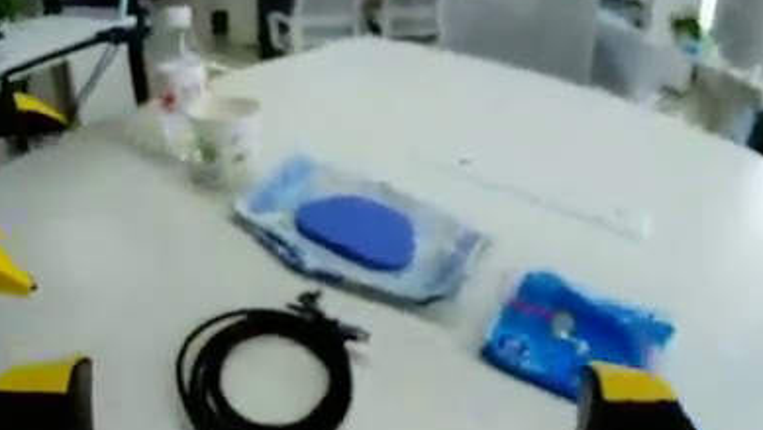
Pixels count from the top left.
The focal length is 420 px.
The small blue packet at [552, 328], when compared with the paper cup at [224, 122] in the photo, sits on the right.
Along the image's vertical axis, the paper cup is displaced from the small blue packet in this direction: up.
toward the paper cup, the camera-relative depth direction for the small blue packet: farther
